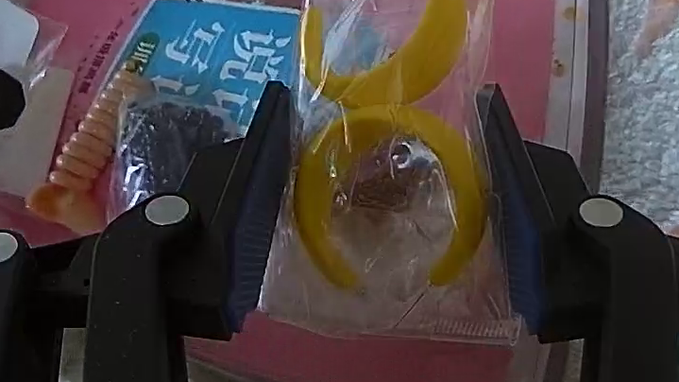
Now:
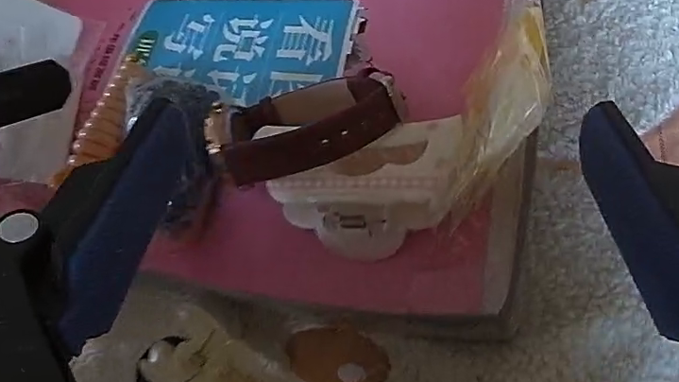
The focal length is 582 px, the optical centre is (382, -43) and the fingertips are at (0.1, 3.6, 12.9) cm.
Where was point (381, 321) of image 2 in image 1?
out of view
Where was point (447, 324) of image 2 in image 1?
out of view
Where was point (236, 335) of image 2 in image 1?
out of view
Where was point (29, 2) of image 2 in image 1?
out of view
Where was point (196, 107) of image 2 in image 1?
[197, 135]
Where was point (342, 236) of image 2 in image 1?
[356, 303]
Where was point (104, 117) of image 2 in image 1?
[90, 132]
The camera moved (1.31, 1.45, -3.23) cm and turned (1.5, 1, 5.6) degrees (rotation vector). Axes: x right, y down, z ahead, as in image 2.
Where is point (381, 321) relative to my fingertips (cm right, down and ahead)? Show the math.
In image 1: out of view, so can't triangulate
Depth by eye ≈ 14.2 cm
Right of the camera ≈ 0.0 cm
Down from the camera ≈ 10.4 cm
From the fingertips = (right, down, depth) - fingertips = (0.0, 10.4, 14.2) - (0.1, 3.6, 12.9) = (-0.1, 6.8, 1.3) cm
Would closing now pinch that exact spot? no
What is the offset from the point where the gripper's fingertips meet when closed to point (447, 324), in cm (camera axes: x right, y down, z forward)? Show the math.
In image 1: out of view, so can't triangulate
Depth by eye ≈ 13.4 cm
Right of the camera ≈ 1.7 cm
Down from the camera ≈ 9.9 cm
From the fingertips = (right, down, depth) - fingertips = (1.7, 9.9, 13.4) - (0.1, 3.6, 12.9) = (1.6, 6.3, 0.5) cm
Would closing now pinch that exact spot? no
